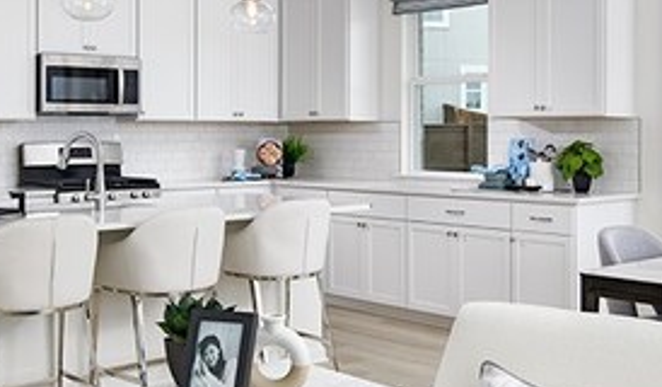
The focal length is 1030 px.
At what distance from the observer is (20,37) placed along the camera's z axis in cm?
670

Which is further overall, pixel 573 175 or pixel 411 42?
pixel 411 42

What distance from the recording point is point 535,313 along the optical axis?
2056mm

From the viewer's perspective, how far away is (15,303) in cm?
379

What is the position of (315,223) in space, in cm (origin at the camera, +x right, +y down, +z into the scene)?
(-7, 14, 474)

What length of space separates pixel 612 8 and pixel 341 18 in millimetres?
2258

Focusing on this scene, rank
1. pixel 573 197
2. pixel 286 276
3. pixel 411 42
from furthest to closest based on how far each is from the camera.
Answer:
pixel 411 42
pixel 573 197
pixel 286 276

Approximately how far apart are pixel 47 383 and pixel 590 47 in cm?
347

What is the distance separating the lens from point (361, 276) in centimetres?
706

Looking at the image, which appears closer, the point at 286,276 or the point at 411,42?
the point at 286,276

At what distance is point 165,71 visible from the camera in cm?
738

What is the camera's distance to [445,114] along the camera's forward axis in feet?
24.0

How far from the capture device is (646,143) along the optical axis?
19.4 ft

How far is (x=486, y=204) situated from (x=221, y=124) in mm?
2688

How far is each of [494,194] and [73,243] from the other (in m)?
2.96

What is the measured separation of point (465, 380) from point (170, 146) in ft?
19.5

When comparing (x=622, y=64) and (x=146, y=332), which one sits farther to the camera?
(x=622, y=64)

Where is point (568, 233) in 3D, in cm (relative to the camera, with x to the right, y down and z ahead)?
(133, 22, 567)

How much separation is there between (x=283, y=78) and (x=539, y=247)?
9.56ft

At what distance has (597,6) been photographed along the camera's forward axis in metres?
5.80

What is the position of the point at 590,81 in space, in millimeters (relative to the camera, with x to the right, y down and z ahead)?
(1486, -641, 5870)

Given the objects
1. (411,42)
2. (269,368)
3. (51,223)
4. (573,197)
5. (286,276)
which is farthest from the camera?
(411,42)

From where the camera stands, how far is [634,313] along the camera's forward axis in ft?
12.8
